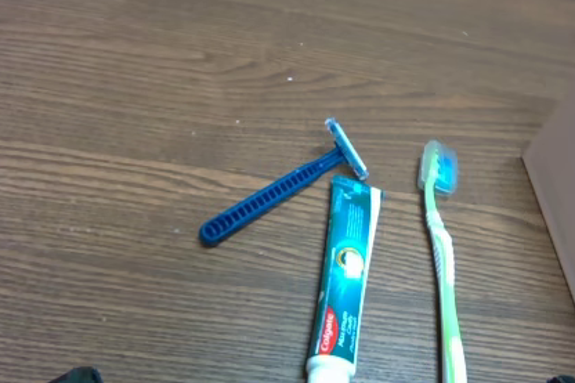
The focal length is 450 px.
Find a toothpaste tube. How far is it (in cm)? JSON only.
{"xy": [354, 195], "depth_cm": 26.6}
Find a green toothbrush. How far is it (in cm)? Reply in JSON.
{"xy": [437, 181], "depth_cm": 29.6}
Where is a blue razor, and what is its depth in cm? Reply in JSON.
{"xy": [259, 203], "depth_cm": 25.7}
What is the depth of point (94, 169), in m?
0.26
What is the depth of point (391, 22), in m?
0.43
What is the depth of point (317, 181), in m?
0.28
